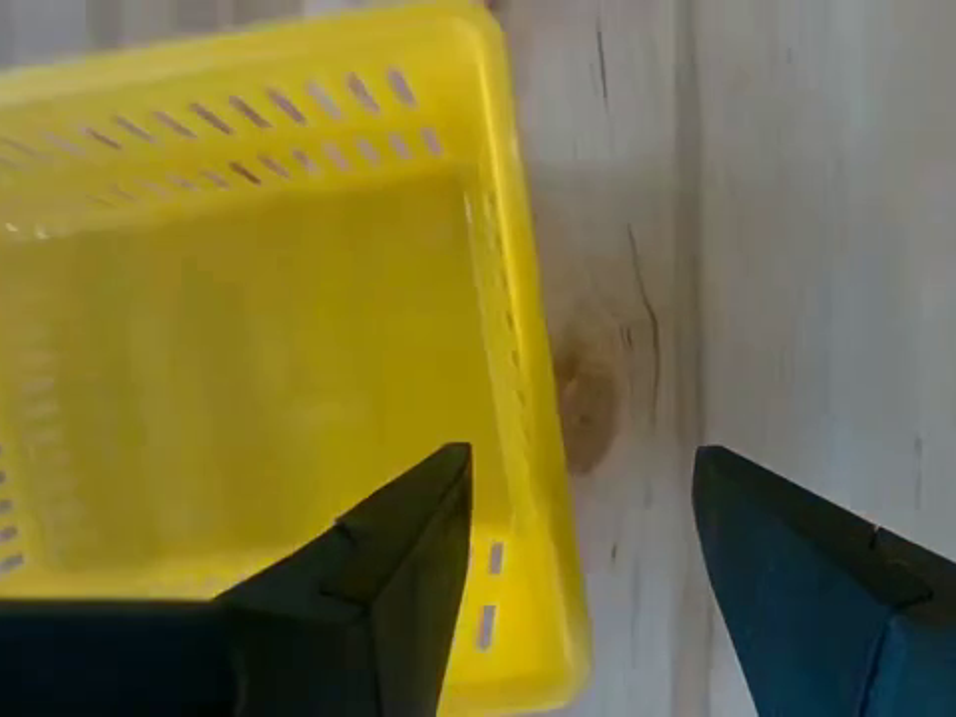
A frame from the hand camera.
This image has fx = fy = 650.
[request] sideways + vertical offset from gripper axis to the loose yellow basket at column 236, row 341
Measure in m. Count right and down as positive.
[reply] -0.086, -0.006
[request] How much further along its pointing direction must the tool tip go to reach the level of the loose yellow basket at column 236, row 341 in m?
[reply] 0.056
